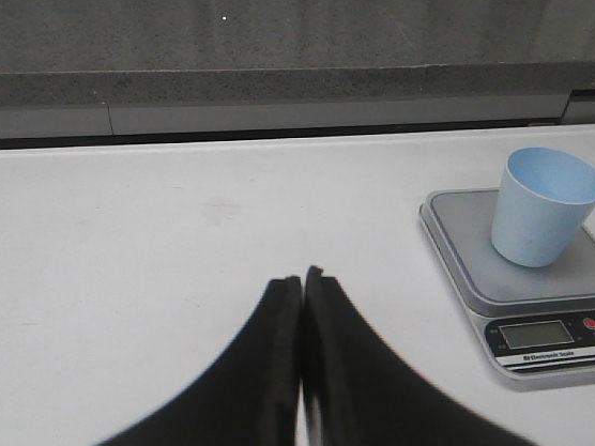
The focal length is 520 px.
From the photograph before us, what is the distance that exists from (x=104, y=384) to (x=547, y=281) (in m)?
0.359

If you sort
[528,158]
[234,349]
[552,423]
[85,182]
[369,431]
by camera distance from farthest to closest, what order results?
[85,182], [528,158], [552,423], [234,349], [369,431]

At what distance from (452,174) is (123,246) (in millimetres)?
370

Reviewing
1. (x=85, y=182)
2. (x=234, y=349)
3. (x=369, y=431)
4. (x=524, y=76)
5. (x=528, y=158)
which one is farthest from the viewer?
(x=524, y=76)

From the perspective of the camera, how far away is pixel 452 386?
0.405 meters

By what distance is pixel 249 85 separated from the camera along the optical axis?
595 millimetres

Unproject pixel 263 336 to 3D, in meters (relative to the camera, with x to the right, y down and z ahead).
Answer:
(-0.006, 0.020, 0.094)

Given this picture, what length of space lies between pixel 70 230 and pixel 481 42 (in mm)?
541

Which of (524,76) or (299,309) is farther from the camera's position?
(524,76)

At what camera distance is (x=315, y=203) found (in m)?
0.562

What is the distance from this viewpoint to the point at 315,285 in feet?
0.386

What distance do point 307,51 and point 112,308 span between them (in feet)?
1.212

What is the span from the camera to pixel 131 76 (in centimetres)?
56.9

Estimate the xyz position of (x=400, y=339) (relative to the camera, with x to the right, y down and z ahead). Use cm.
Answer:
(8.4, 9.5, 43.5)

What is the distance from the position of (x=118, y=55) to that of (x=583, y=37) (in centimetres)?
60.3

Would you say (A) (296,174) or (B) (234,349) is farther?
(A) (296,174)

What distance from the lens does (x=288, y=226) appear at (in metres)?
0.534

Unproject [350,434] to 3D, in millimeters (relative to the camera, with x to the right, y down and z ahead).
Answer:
(6, 25, 63)

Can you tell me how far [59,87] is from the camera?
0.565 meters

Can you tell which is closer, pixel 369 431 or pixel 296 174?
pixel 369 431

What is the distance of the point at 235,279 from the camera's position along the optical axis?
1.565 ft

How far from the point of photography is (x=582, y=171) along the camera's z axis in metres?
0.429

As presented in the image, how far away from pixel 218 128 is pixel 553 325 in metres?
0.420
